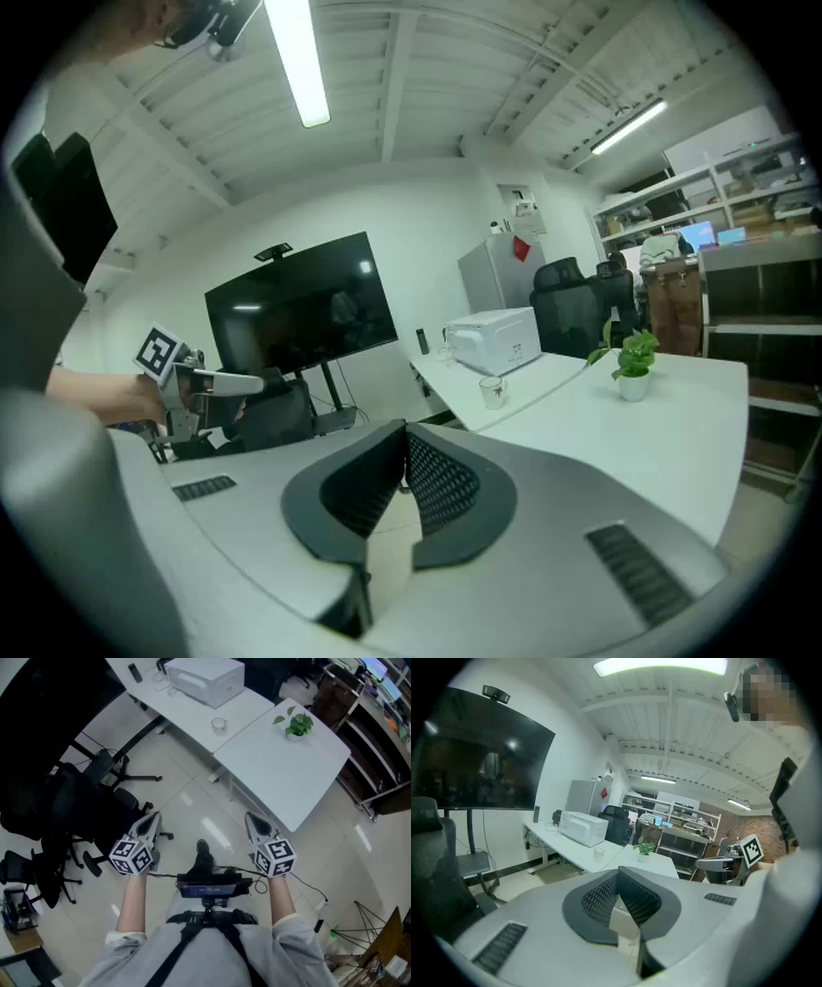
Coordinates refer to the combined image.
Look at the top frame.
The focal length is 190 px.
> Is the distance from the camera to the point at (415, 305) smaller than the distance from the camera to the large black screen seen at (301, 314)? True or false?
False.
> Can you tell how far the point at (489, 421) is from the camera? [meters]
0.539 meters.
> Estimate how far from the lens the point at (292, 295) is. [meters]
1.052 meters.
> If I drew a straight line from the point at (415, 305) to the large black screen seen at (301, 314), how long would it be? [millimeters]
944 millimeters.
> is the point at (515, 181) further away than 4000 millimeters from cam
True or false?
False.
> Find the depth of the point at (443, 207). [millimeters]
1692 millimeters.
